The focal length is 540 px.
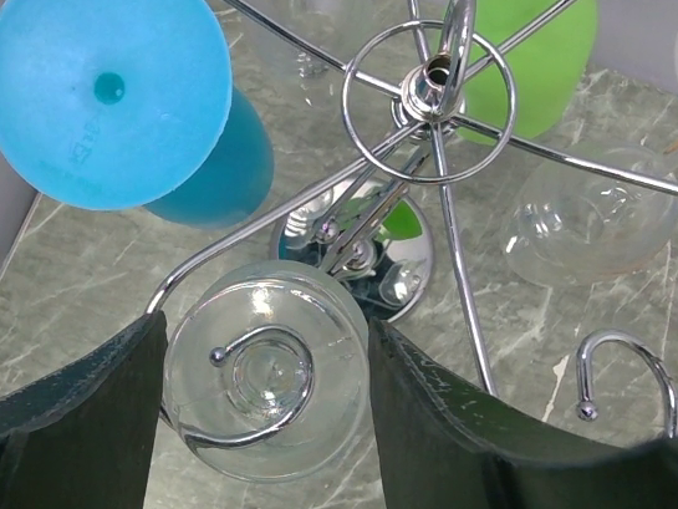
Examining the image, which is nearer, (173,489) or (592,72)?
(173,489)

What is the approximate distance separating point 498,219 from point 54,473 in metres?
0.48

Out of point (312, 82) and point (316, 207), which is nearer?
point (316, 207)

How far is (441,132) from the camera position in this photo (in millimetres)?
180

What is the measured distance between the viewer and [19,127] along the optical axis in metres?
0.15

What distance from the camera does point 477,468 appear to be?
0.208ft

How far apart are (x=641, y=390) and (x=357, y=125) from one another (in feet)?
1.14

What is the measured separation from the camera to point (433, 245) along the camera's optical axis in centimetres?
49.7

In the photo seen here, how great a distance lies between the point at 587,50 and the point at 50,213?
0.45 metres

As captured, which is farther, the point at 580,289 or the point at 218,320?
the point at 580,289

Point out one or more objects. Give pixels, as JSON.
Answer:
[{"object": "green glass", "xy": [547, 72]}, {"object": "chrome wine glass rack", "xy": [424, 81]}, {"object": "blue glass", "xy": [102, 81]}, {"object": "clear wine glass", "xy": [264, 386]}]

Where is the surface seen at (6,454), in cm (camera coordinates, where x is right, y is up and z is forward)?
(-3.9, -2.3, 5.9)

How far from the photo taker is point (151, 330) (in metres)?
0.12

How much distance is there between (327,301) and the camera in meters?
0.15

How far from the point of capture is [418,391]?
0.09 meters

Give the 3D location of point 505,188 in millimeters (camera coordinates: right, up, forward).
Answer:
(153, 61, 515)

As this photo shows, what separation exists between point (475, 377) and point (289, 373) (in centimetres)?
37.2

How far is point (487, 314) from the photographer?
19.52 inches
